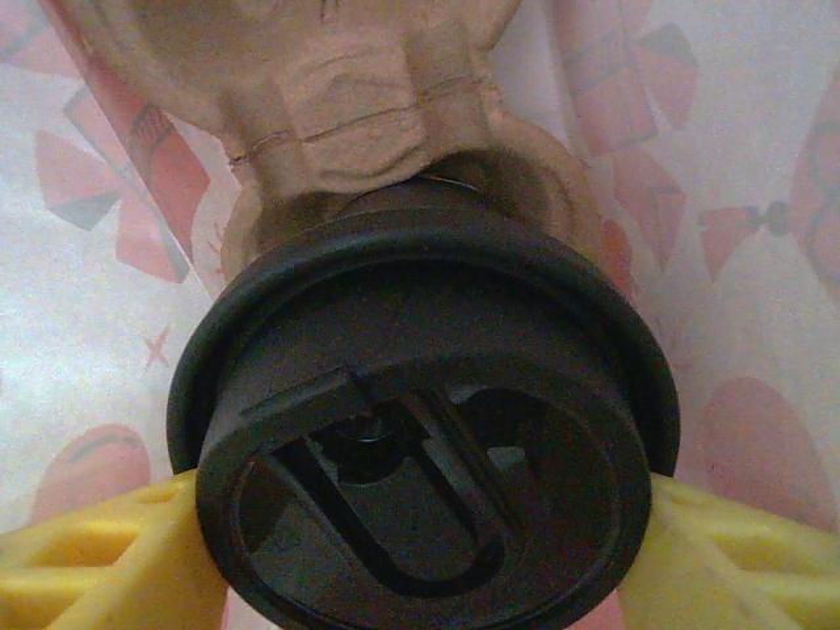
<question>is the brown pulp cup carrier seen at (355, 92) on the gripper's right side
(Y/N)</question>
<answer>N</answer>
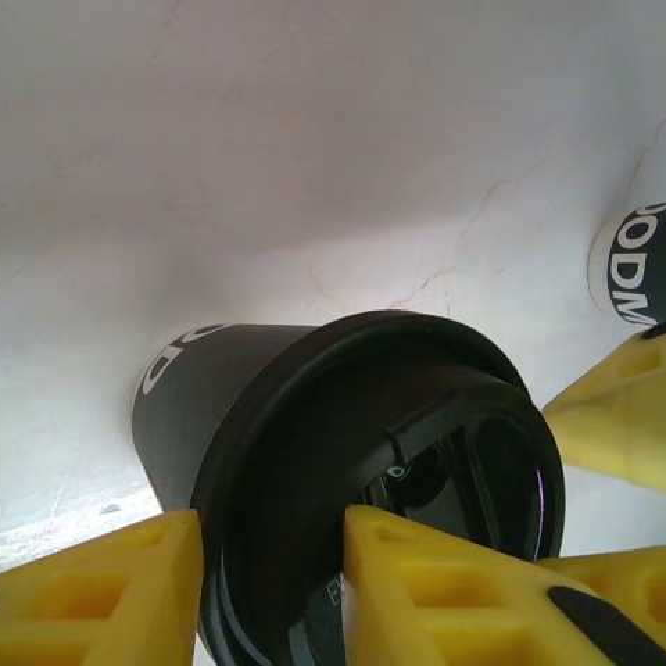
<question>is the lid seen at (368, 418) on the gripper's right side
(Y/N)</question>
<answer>Y</answer>
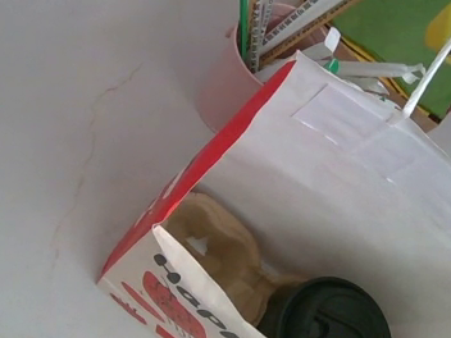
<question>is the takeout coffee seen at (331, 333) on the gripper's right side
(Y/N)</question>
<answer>Y</answer>
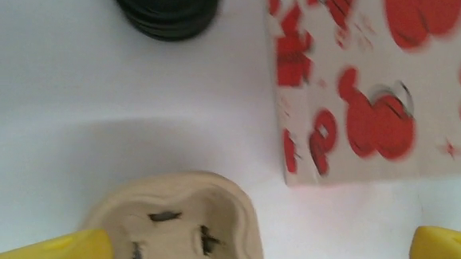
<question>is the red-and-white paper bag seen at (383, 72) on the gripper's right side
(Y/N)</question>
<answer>Y</answer>
